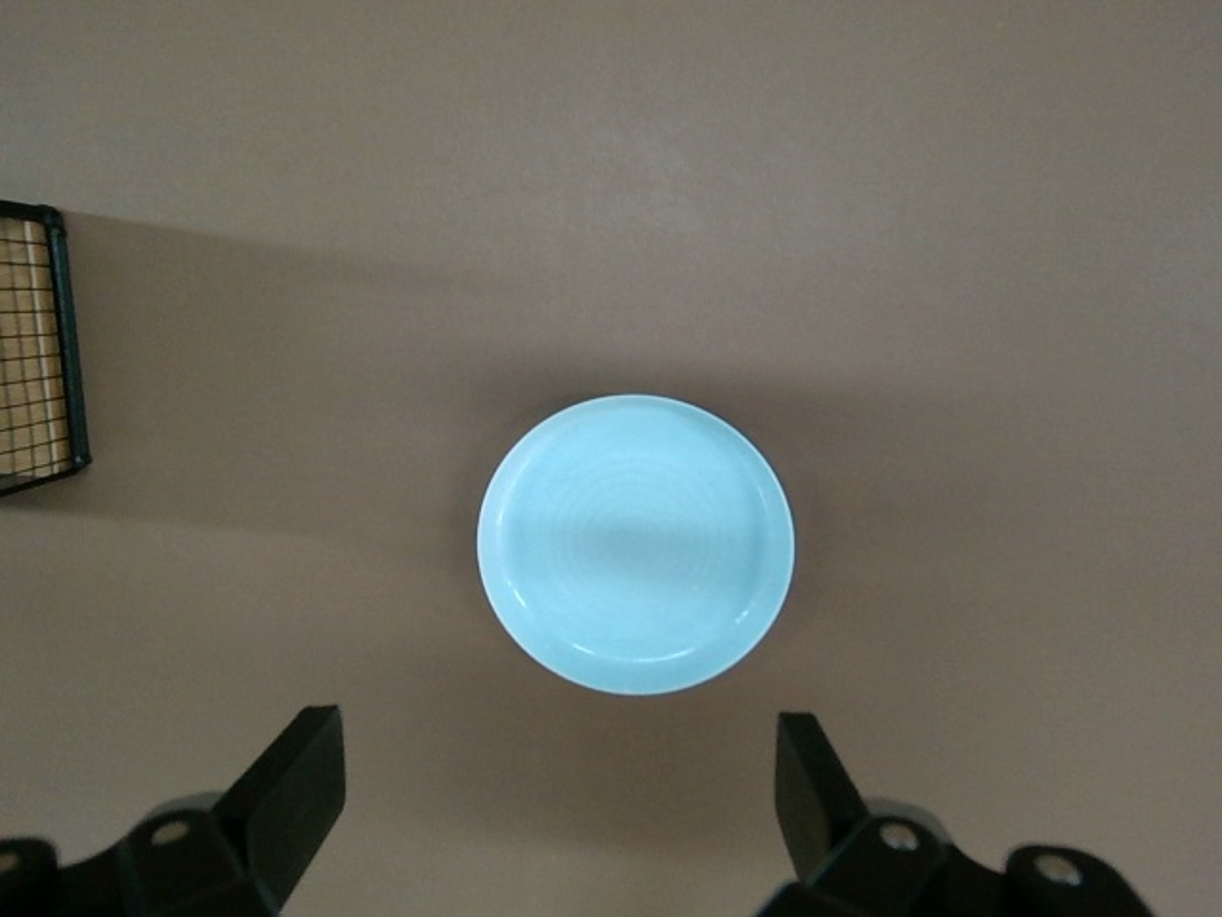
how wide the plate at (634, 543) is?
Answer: 18.5 cm
